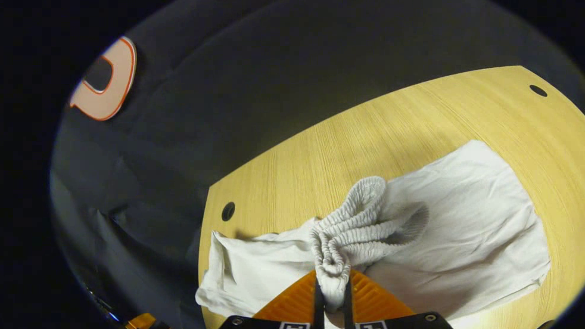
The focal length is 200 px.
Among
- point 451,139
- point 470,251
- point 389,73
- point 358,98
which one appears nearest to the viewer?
point 470,251

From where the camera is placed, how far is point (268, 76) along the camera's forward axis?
0.354 metres

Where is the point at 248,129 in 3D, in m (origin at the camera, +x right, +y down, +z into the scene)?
(-0.116, -0.103, 0.475)

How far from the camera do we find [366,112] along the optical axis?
39.0 centimetres

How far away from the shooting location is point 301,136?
46.9 centimetres

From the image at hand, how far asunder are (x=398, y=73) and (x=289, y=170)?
0.364 metres

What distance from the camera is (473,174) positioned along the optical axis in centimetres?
15.7

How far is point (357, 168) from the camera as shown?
0.308 m

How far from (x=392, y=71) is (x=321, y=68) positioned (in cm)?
16.5

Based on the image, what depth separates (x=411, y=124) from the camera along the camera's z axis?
29.9 centimetres

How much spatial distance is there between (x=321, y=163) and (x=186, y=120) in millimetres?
354

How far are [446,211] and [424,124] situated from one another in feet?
0.665

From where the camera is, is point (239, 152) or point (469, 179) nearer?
point (469, 179)

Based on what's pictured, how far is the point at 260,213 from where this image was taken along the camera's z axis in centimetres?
37.8

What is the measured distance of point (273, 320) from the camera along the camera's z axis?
62 millimetres

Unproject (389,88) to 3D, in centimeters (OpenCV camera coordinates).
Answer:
(22.5, -22.3, 39.1)

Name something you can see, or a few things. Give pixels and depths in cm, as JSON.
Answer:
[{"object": "wooden table", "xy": [399, 124], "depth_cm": 31.5}]

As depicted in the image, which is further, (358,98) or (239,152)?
(239,152)
